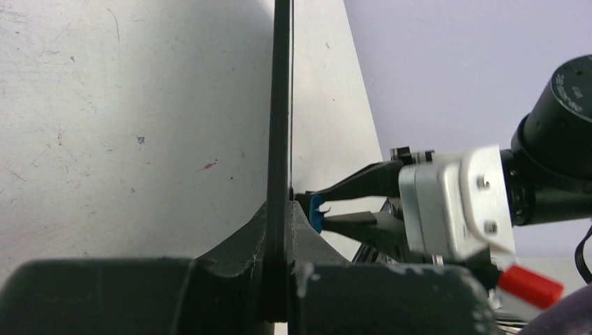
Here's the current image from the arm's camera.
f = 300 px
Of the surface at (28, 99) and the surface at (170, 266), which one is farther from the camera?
surface at (28, 99)

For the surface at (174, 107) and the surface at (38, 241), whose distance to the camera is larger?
surface at (174, 107)

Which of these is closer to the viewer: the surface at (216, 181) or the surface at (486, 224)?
surface at (486, 224)

